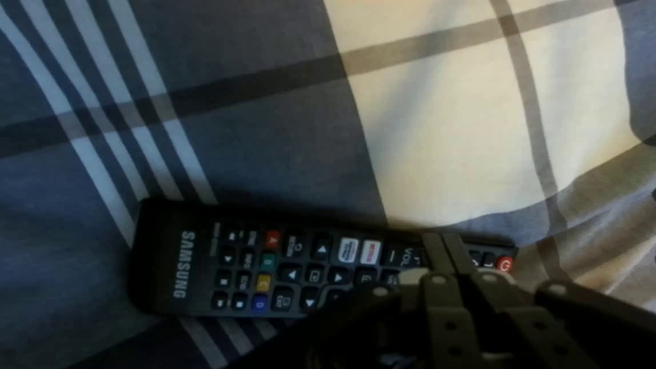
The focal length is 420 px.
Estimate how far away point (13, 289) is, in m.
0.131
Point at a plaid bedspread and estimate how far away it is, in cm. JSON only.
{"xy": [516, 119], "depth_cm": 18.7}
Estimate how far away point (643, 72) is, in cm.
23.2
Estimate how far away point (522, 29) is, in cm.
18.6
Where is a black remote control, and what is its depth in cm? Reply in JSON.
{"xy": [227, 261], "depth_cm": 15.0}
